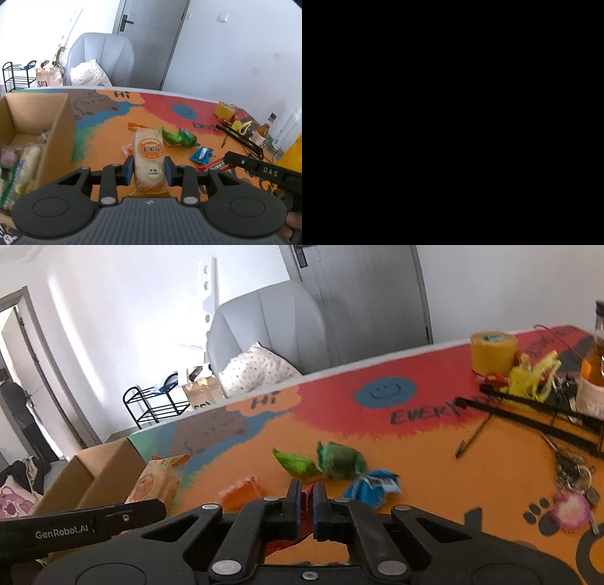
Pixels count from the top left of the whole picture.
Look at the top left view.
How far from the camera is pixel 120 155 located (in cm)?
26.7

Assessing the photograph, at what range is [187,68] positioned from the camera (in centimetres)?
148.8

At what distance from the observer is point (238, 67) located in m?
0.821

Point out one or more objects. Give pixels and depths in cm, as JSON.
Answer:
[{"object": "blue packet", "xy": [201, 155], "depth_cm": 28.4}, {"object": "colourful table", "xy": [105, 132], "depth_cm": 30.5}, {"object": "yellow tape roll", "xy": [224, 111], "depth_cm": 49.1}, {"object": "bottle", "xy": [264, 130], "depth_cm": 38.9}, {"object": "rice cracker packet", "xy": [147, 156], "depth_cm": 13.7}]

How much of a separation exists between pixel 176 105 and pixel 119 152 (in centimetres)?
30.4

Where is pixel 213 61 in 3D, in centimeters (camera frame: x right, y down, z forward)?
(57.5, -58.5, 107.1)

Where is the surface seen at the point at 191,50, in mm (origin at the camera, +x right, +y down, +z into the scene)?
(477, -857, 1384)

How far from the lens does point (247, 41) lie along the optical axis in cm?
69.0

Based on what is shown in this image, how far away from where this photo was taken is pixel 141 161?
0.438 ft

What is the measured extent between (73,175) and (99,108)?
1.022 feet

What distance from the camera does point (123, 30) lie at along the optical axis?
1466 mm

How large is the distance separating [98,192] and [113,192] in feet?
0.513

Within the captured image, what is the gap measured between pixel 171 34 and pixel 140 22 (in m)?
0.452

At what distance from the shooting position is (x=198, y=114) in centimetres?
48.1

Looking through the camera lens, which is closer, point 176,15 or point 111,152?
point 111,152

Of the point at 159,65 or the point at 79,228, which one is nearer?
the point at 79,228

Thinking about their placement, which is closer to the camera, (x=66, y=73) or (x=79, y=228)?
(x=79, y=228)

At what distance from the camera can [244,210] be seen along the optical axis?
0.044 m
